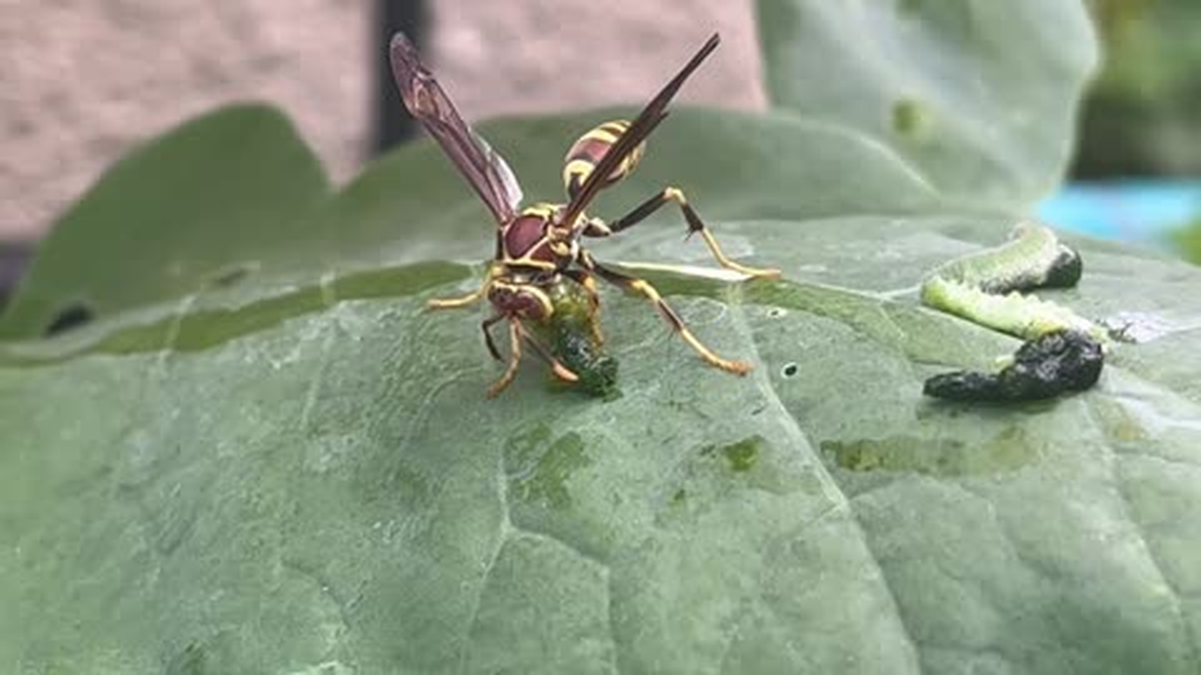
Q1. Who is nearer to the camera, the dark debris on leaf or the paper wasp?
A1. The dark debris on leaf.

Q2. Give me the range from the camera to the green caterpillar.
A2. Approximately 12.2 cm.

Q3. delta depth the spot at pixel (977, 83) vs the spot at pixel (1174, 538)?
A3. Approximately 7.1 cm.

